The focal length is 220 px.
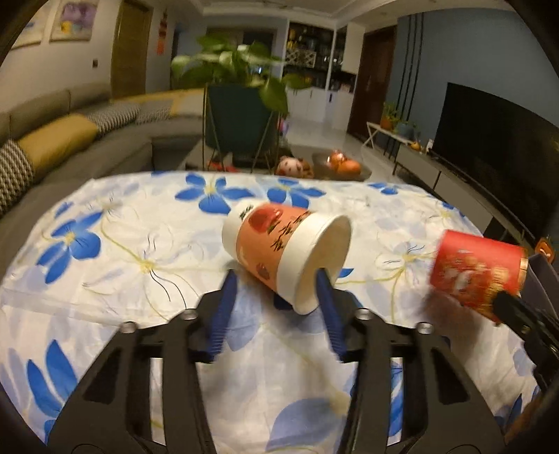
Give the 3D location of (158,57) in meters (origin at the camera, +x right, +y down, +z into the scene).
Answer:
(-1.939, -2.678, 2.252)

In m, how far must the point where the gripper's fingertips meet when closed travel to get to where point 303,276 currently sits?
0.027

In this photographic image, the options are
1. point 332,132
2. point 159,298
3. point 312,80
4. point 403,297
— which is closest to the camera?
point 159,298

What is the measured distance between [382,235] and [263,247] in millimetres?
174

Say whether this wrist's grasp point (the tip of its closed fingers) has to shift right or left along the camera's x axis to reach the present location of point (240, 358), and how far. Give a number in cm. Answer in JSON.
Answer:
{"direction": "left", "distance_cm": 2.2}

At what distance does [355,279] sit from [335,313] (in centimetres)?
10.9

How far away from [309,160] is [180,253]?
0.641 m

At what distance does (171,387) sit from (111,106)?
214.5 centimetres

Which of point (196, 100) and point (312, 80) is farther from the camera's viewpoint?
point (312, 80)

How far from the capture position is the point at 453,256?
0.390 feet

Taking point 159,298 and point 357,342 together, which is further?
point 159,298

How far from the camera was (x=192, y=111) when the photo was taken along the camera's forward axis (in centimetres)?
147.5

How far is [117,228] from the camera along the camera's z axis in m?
0.163

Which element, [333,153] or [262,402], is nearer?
[262,402]

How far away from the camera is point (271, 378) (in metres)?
0.101

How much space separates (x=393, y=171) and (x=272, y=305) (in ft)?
7.870

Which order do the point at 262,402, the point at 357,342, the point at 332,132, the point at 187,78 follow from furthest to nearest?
1. the point at 332,132
2. the point at 187,78
3. the point at 262,402
4. the point at 357,342

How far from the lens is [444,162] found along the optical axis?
1558 millimetres

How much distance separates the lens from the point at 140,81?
205.9 cm

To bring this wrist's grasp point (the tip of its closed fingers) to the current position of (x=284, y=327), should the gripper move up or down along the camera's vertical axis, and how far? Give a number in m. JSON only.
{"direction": "down", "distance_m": 0.035}

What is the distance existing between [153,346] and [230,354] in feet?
0.202

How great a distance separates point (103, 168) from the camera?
709mm

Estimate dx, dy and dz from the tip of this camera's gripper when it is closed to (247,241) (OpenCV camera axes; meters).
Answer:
(-0.019, -0.023, 0.003)

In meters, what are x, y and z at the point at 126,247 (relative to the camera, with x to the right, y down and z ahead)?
(-0.130, 0.021, 0.149)

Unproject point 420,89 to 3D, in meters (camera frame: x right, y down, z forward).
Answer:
(1.773, -1.654, 1.806)

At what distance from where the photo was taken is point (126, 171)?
2.862 ft

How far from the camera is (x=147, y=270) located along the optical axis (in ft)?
0.454
